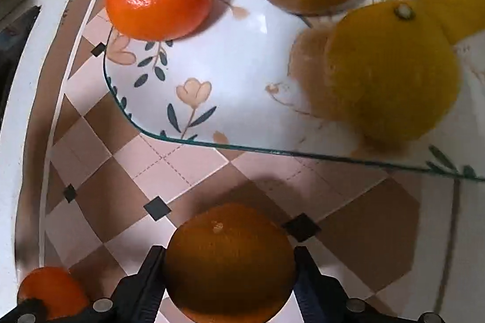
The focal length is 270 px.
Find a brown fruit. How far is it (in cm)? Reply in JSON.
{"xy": [229, 263], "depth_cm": 9.1}
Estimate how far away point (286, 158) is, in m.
0.136
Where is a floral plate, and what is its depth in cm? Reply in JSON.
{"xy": [226, 86], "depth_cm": 14.2}
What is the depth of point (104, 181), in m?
0.173
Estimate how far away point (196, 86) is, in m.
0.147
